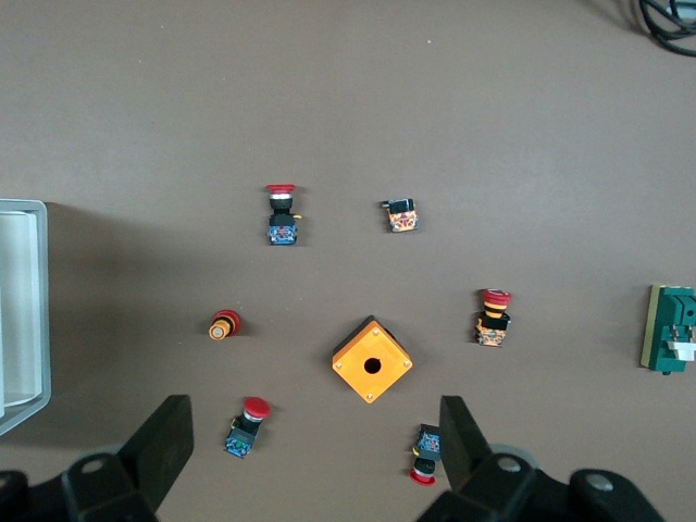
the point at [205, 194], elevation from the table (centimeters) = 0
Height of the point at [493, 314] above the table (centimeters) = 2
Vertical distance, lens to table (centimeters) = 57
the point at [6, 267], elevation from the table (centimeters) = 5
